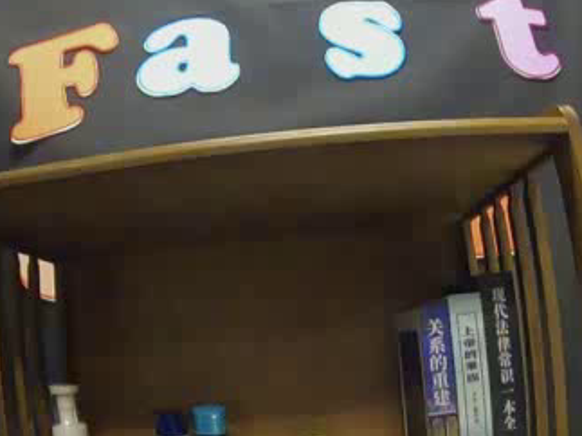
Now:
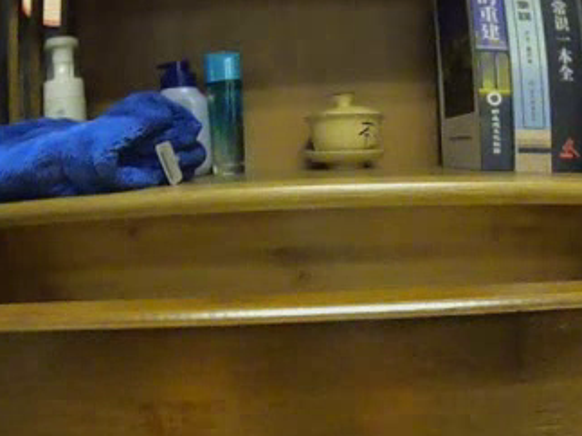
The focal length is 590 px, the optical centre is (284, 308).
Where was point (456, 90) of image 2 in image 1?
[417, 427]
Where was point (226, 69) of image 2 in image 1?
[212, 423]
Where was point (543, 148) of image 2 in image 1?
out of view
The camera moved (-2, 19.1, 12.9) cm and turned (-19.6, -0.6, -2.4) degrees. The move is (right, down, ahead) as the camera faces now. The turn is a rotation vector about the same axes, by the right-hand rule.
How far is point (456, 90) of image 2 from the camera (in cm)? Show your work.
Same point in image 1: (417, 427)
Lens distortion: too large to triangulate
Depth by eye ≈ 54.7 cm
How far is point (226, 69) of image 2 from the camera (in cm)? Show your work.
Same point in image 1: (212, 423)
Lens distortion: too large to triangulate
Depth by eye ≈ 56.7 cm
